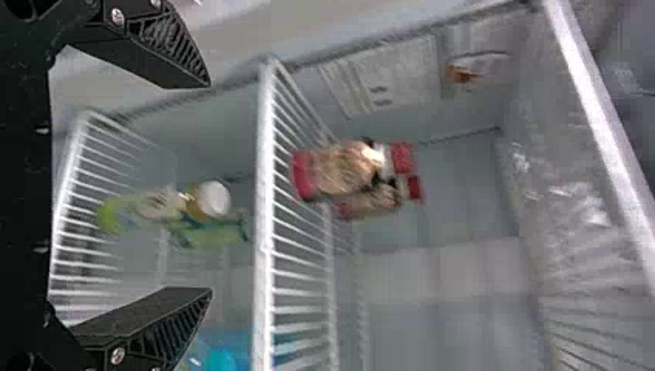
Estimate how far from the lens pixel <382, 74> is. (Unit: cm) 44.5 centimeters
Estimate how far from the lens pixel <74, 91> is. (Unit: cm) 44.3 centimeters
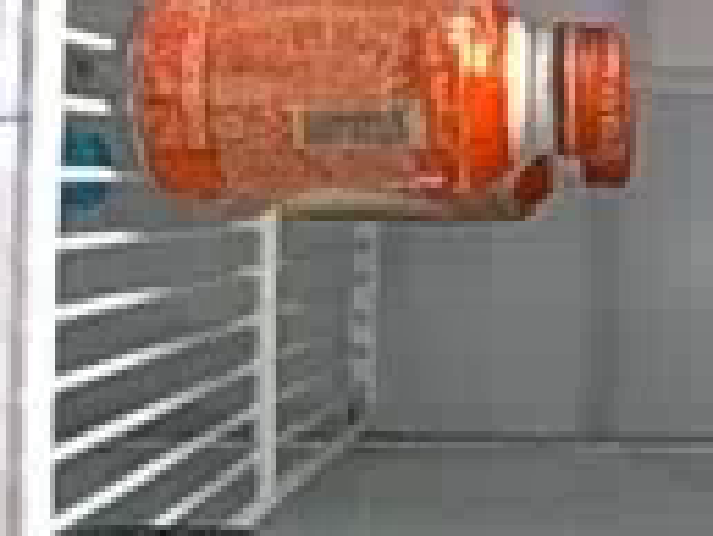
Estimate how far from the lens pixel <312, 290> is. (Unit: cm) 62.4 centimeters
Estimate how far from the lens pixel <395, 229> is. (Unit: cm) 63.7 centimeters
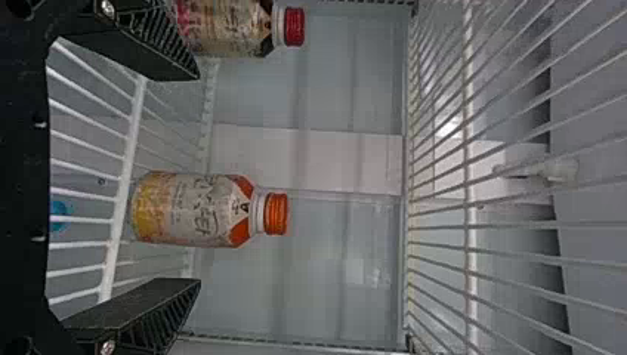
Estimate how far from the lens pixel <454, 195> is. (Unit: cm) 42.4 centimeters
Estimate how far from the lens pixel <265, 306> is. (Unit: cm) 41.1 centimeters
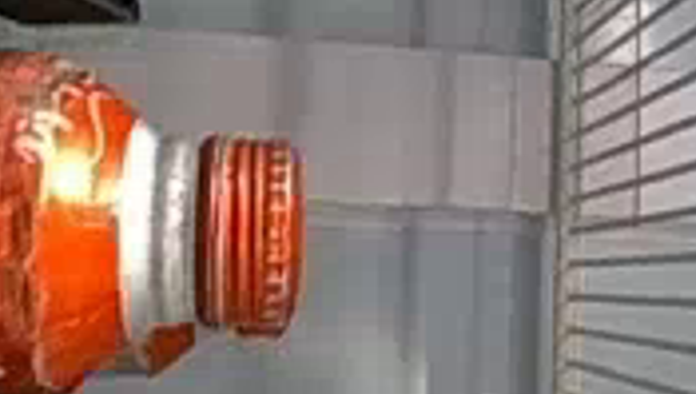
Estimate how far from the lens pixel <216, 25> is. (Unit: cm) 45.5 centimeters
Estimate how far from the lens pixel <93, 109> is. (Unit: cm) 15.8 centimeters
